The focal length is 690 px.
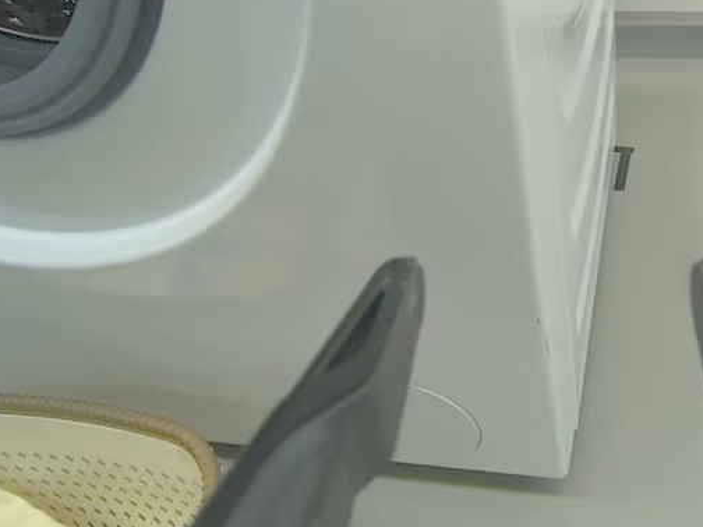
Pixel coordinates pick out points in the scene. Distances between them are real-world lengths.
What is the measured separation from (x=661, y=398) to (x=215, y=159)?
1.246 feet

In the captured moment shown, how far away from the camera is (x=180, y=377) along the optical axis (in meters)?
0.49

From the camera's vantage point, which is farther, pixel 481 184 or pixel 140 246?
pixel 140 246

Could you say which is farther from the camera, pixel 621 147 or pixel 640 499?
pixel 621 147

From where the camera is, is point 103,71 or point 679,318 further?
point 679,318

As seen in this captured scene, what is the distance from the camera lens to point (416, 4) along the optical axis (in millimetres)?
251

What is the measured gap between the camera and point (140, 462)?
465mm

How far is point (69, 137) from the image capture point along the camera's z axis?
1.279ft

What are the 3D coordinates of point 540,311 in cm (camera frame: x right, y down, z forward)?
(9.6, 2.5, 34.3)

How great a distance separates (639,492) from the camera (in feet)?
1.51

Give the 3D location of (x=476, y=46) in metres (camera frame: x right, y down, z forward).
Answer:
(0.046, -0.082, 0.253)

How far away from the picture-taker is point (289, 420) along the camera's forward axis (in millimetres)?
83

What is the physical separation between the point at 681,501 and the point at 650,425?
0.07 m

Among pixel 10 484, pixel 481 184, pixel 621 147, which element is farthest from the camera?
pixel 621 147

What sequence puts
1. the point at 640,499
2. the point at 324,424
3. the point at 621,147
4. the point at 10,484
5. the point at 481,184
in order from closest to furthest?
the point at 324,424 < the point at 481,184 < the point at 640,499 < the point at 10,484 < the point at 621,147

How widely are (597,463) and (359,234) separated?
0.28 m

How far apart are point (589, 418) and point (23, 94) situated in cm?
42.4

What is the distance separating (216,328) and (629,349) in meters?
0.34

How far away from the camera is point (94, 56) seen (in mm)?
344

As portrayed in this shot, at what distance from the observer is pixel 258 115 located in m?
0.33

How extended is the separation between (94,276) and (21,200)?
0.186 ft

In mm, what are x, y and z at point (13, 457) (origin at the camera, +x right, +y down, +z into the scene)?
(-219, 130, 516)

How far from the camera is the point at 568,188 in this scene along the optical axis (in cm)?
39.3
